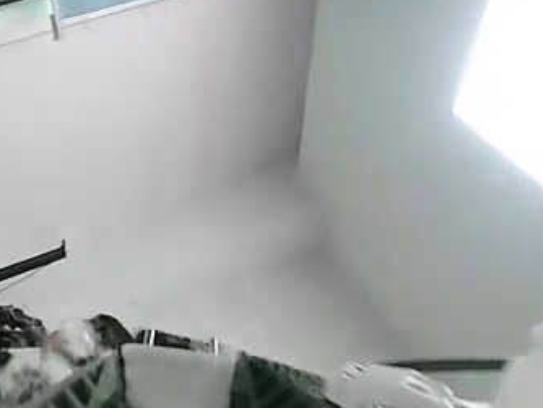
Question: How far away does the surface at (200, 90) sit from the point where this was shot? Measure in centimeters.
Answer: ~288.1cm.

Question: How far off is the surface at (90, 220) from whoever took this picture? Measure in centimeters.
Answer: ~299.1cm.

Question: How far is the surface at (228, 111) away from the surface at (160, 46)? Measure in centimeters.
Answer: ~48.1cm.

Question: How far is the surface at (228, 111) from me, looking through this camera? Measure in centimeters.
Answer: ~303.4cm.

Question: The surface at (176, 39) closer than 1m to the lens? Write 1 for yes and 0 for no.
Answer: 0

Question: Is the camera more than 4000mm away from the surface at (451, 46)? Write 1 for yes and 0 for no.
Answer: 0

